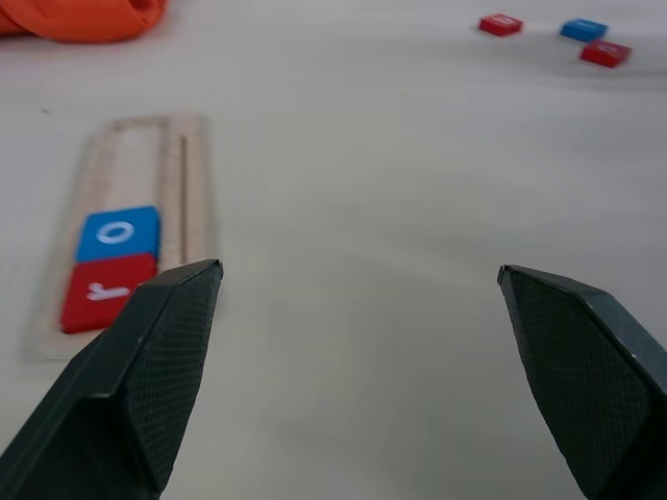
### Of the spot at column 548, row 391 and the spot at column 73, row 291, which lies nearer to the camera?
spot at column 548, row 391

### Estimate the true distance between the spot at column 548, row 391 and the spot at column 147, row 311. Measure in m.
0.077

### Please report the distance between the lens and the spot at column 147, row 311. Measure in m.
0.068

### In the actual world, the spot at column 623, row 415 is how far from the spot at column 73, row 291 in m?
0.179

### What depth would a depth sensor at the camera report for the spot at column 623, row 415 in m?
0.061

